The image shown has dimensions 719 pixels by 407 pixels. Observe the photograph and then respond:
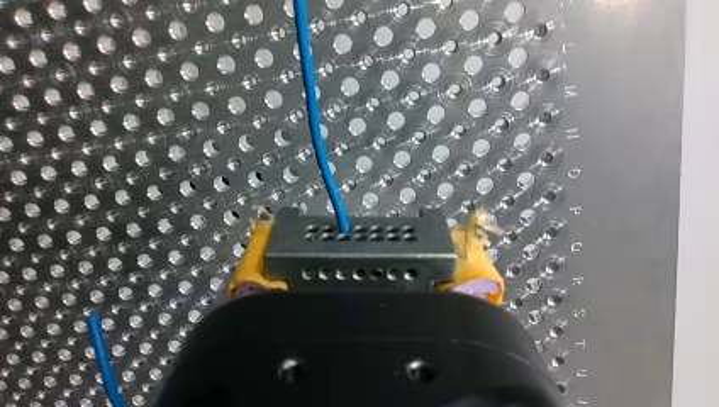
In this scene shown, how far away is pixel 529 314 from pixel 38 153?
0.291 metres

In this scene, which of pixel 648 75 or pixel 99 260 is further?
pixel 99 260

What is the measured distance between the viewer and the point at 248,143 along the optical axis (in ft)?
0.898

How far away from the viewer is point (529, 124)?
0.814ft

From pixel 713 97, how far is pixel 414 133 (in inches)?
5.45

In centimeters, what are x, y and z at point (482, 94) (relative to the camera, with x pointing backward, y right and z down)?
(-24.6, 6.0, -5.6)

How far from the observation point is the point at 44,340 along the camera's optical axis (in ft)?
1.110

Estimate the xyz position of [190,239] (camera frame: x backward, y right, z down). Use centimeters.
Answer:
(-29.9, -9.8, 1.8)

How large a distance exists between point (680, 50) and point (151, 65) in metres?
0.253

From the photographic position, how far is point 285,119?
26.3cm

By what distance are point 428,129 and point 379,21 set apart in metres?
0.057

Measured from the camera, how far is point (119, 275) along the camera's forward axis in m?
0.310

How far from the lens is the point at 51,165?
0.290 meters

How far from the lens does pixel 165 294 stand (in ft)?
1.020

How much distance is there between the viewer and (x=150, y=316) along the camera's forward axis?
31.8cm

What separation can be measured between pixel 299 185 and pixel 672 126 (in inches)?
7.29

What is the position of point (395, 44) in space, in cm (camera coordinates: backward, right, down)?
(-24.4, 1.8, -7.9)

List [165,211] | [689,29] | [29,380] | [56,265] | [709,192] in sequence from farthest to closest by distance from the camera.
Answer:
[29,380], [56,265], [165,211], [709,192], [689,29]

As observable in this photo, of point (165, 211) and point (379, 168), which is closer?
point (379, 168)

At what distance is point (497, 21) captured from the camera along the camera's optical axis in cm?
23.4

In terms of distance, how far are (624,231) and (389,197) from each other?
12.1 cm

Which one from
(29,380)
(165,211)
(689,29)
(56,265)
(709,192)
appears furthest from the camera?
(29,380)

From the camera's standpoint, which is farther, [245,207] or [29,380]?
[29,380]
